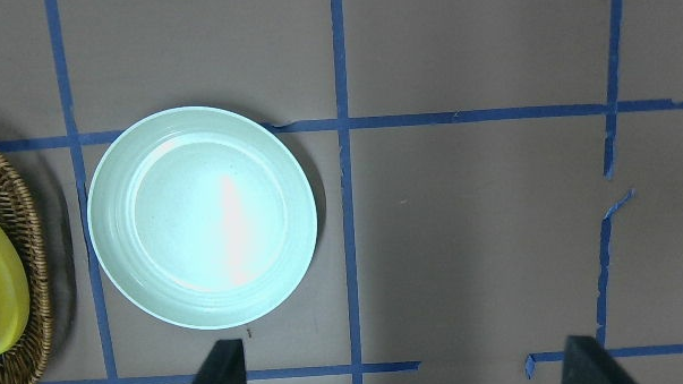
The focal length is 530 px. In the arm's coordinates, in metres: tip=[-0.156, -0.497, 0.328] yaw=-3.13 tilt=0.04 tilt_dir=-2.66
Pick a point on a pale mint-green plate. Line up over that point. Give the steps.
Pale mint-green plate: at (203, 224)
Spot straight below the gripper: (372, 198)
Offset right in the picture ≈ -0.153 m
Offset up in the picture ≈ -0.020 m
Picture right, in the arm's axes = (cos(yaw), sin(yaw)) = (cos(-3.13), sin(-3.13)) = (-1.000, -0.012)
Picture up, in the arm's axes = (-sin(yaw), cos(yaw)) = (0.012, -1.000)
Move = offset right · picture right + offset up · picture up = -0.153 · (-1.000, -0.012) + (-0.020) · (0.012, -1.000) = (0.153, 0.022) m
New position = tip + move = (-0.156, -0.497) + (0.153, 0.022) = (-0.003, -0.475) m
Distance to move = √(0.153² + 0.022²) = 0.155 m
Lined up before the move (within 0.02 m)? 0.155 ≥ 0.02, so no
